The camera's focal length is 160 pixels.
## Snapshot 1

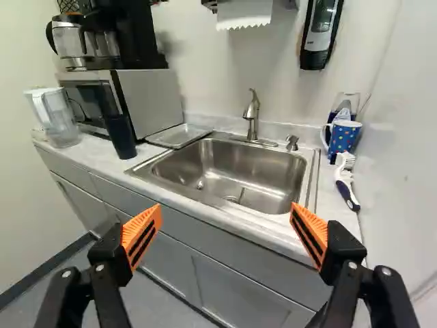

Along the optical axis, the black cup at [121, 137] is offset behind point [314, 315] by 20 cm.
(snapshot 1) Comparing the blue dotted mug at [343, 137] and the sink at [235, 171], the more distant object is the sink.
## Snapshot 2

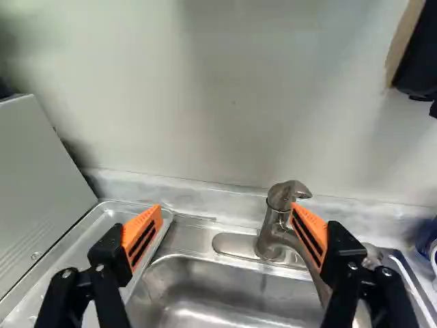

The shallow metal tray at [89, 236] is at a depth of 40 cm.
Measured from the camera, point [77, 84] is 33 cm away.
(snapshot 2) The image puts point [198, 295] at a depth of 42 cm.
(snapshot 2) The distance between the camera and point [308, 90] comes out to 27 cm.
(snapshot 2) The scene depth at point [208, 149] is 37 cm.
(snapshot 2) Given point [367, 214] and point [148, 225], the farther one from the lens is point [367, 214].
